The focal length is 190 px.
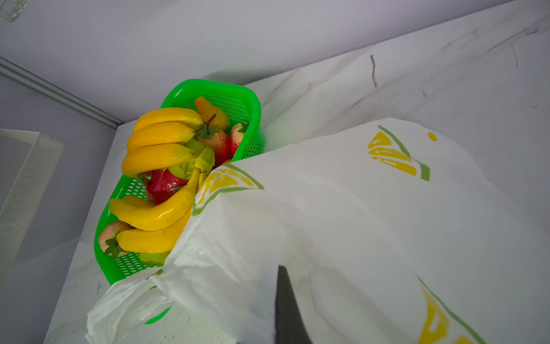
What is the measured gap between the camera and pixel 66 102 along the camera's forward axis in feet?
1.97

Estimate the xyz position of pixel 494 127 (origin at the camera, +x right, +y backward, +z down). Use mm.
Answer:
(292, -252, -48)

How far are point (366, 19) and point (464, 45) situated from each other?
15.5 centimetres

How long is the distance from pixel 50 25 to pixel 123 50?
132 mm

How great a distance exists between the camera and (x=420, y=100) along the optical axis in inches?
11.79

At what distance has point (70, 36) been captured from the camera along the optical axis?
42.3cm

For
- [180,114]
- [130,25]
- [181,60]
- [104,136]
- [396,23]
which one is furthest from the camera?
[104,136]

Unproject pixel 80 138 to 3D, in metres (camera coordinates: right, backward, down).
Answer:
(-0.628, -0.632, -0.084)

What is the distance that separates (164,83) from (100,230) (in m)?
0.37

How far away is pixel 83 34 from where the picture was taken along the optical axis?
417mm

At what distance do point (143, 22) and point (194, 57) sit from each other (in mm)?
106

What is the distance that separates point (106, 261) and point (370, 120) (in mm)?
518

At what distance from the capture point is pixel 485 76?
0.895 feet

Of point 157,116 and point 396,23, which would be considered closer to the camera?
point 157,116

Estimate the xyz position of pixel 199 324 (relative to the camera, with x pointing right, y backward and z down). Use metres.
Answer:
(-0.127, -0.336, 0.259)

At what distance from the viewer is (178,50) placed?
0.43 m

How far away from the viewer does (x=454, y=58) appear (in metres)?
0.30

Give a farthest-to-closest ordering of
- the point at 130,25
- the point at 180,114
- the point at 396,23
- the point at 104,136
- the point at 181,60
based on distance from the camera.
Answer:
the point at 104,136
the point at 181,60
the point at 130,25
the point at 396,23
the point at 180,114

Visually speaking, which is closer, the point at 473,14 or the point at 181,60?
the point at 473,14

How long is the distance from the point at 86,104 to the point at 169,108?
0.56 metres

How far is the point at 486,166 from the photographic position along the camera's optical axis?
24.3 centimetres

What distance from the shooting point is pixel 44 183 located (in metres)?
0.47
